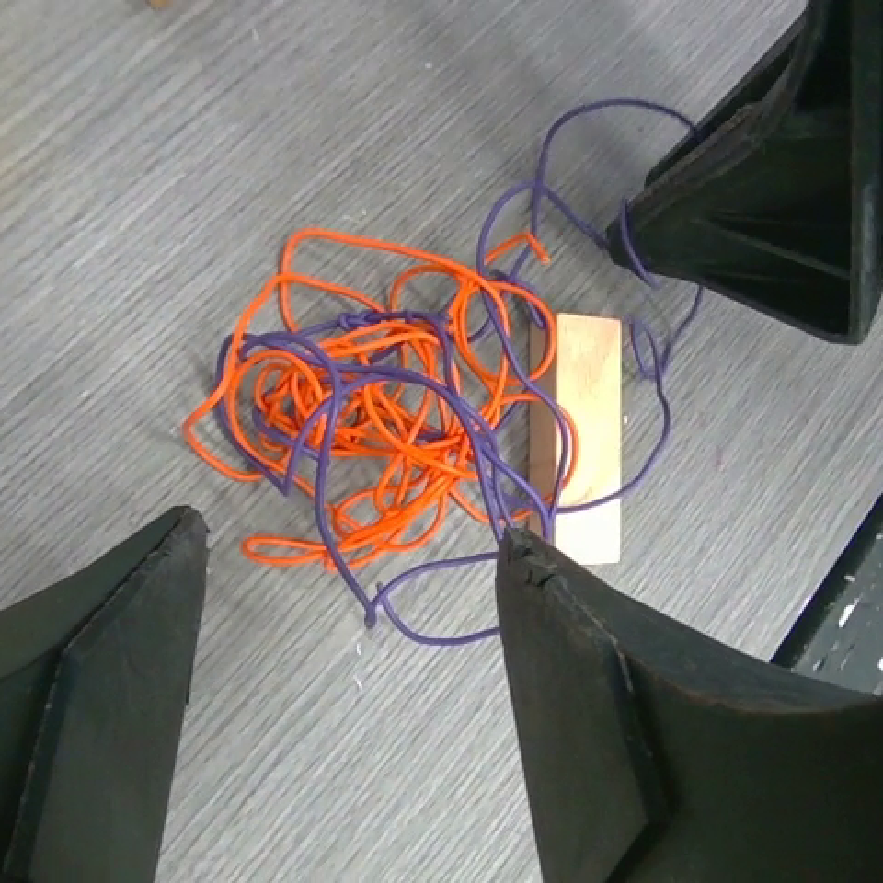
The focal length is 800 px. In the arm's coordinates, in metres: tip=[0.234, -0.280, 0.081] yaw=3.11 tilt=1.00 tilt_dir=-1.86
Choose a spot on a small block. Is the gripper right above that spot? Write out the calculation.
Small block: at (584, 381)
Going straight down, the gripper lands at: (256, 531)
Gap right in the picture ≈ 0.097 m
Gap up in the picture ≈ 0.044 m
Picture right, in the arm's axes = (cos(yaw), sin(yaw)) = (cos(3.11), sin(3.11)) = (-1.000, 0.032)
Picture up, in the arm's axes = (-sin(yaw), cos(yaw)) = (-0.032, -1.000)
Move = gap right × picture right + gap up × picture up = 0.097 × (-1.000, 0.032) + 0.044 × (-0.032, -1.000) = (-0.098, -0.041) m
Target = tip + move = (0.234, -0.280) + (-0.098, -0.041) = (0.136, -0.321) m
Distance to move = √((-0.098)² + (-0.041)²) = 0.106 m
Lined up (within 0.02 m)? 0.106 ≥ 0.02, so no
